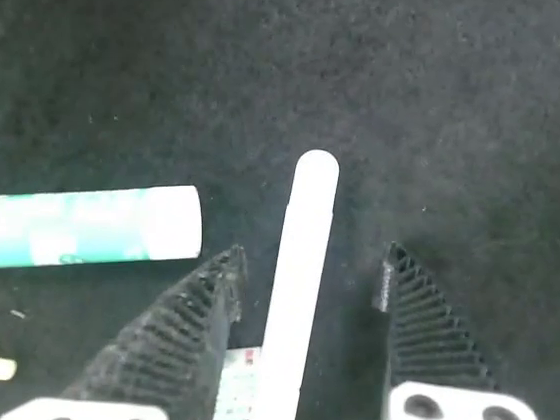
(1) Between the white pen @ (304, 260) and the spot at pixel (173, 217), how far is it? (in centimetres)
Solution: 3.8
(2) Please report the distance between the lens and the white pen @ (304, 260). (in centimetres)
Solution: 12.5
(3) Please tell me the depth of the spot at pixel (173, 217) as seen from the camera. (in centimetres)
Solution: 12.5
(4) Quick one: depth of the spot at pixel (296, 180)? (in centimetres)
Solution: 13.3
(5) The spot at pixel (192, 165) is how far from the camera? (in centimetres)
Solution: 13.9
